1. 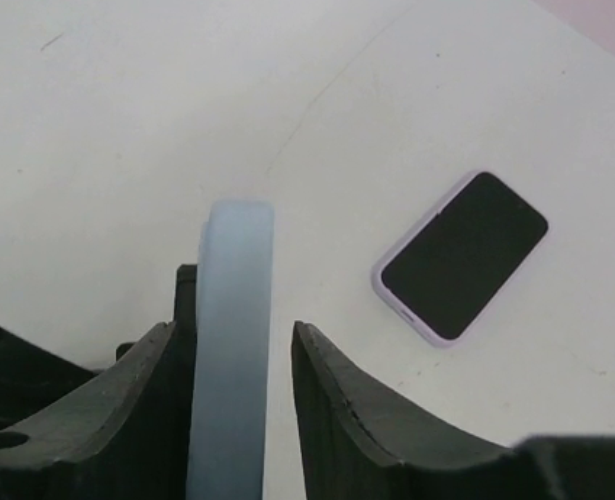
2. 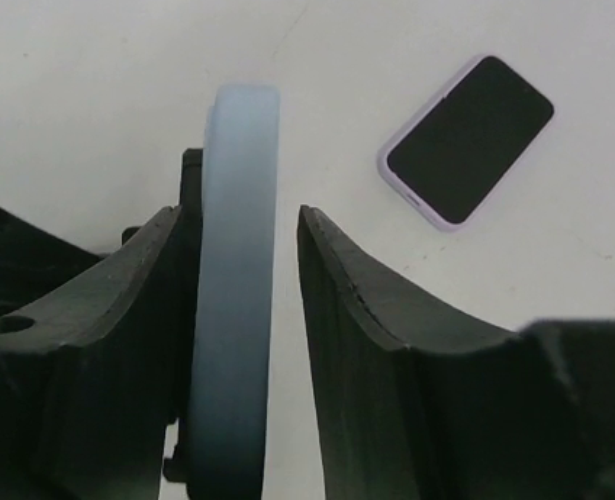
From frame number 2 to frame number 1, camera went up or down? Up.
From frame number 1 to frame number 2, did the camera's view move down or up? Down.
